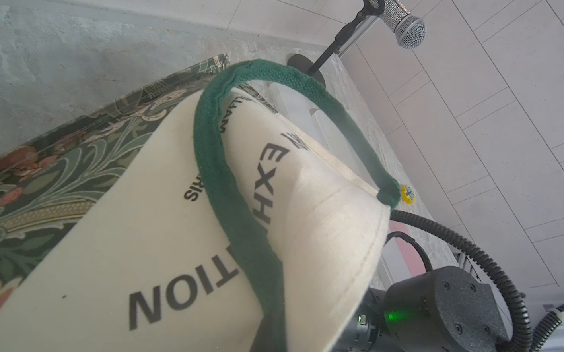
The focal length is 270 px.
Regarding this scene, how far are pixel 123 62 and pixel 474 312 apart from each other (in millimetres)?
447

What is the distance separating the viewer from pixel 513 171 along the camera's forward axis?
2.210 ft

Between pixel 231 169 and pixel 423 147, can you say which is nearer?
pixel 231 169

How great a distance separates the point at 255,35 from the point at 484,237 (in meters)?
0.802

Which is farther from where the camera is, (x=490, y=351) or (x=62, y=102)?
(x=62, y=102)

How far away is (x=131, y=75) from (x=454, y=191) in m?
0.836

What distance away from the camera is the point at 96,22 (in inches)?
13.96

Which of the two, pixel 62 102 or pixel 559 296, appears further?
pixel 559 296

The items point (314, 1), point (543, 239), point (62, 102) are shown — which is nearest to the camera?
point (62, 102)

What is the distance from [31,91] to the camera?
0.912 feet

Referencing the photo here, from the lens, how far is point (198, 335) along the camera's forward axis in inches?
4.04

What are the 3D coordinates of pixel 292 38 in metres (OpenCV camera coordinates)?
(0.028, -0.333, 0.684)

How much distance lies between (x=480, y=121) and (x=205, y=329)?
2.729 ft

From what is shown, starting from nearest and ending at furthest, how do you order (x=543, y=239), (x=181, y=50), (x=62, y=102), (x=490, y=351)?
1. (x=490, y=351)
2. (x=62, y=102)
3. (x=181, y=50)
4. (x=543, y=239)

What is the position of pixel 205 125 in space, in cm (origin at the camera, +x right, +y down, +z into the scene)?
(-3.8, -2.4, 13.4)

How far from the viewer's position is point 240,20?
21.28 inches

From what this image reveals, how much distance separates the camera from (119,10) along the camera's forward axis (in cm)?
39.4

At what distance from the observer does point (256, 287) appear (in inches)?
4.00

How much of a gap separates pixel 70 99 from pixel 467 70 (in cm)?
83.3

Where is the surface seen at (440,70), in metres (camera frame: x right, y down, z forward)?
(0.437, -0.272, 0.717)

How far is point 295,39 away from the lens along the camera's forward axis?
69.1cm

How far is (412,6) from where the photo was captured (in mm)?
719

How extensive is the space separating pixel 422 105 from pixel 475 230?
0.374 m
